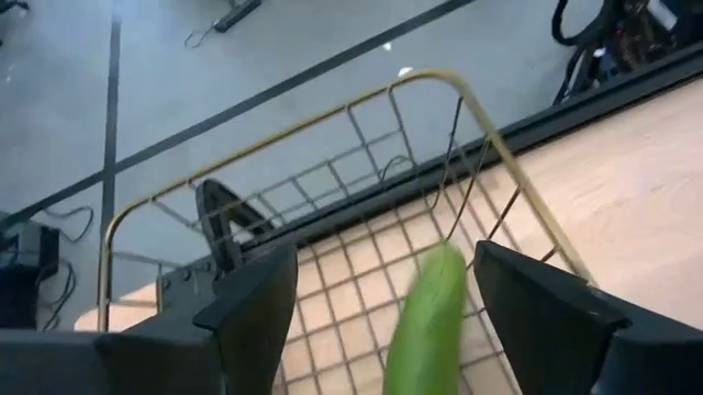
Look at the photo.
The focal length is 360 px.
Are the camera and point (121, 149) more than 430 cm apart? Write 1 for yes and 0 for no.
0

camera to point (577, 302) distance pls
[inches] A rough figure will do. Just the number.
3

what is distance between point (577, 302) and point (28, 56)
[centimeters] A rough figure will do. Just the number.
351

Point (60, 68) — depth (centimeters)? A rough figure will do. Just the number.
229

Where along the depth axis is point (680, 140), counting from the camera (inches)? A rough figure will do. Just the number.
10

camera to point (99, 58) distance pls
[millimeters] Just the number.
2195

